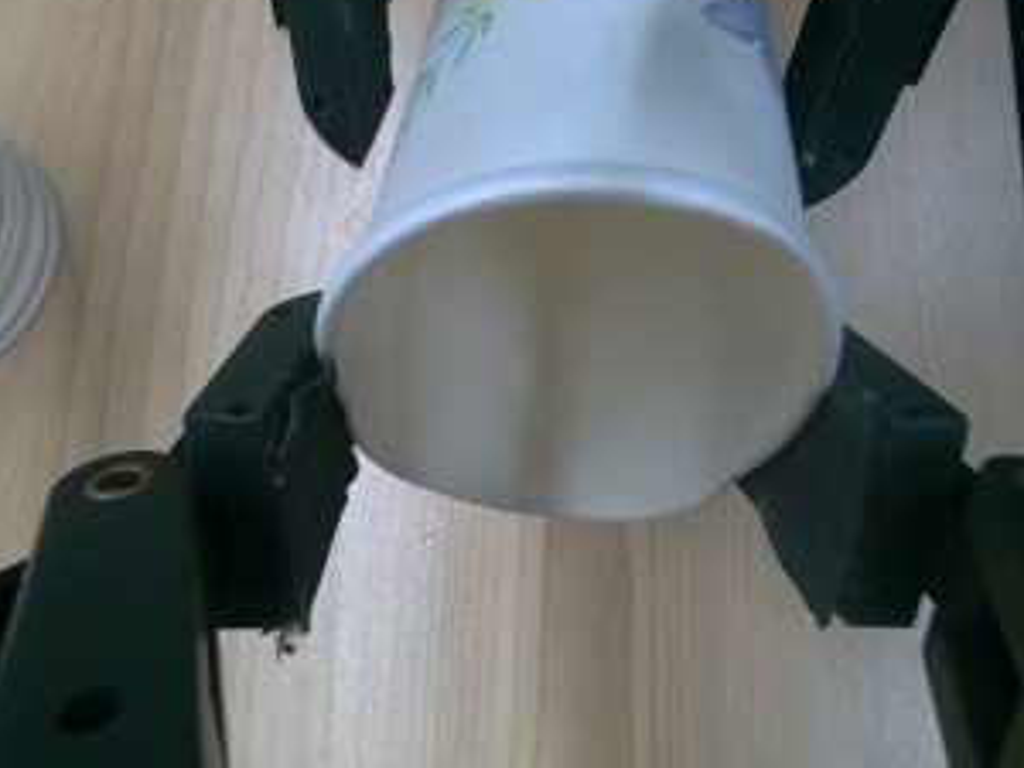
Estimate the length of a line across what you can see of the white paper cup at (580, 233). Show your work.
Actual span ≈ 4.1 cm
Opposite edges: (370, 233), (807, 233)
Span in the image = 807 - 370 = 437 px
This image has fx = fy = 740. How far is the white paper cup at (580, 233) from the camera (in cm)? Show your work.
Distance from the camera = focal length · actual span / span in the image = 740 · 4.1 / 437 = 6.9 cm
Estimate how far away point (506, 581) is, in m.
0.165
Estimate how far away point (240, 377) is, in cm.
8.0
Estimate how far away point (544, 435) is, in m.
0.089
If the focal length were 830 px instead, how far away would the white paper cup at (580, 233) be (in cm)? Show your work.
Distance from the camera = focal length · actual span / span in the image = 830 · 4.1 / 437 = 7.8 cm
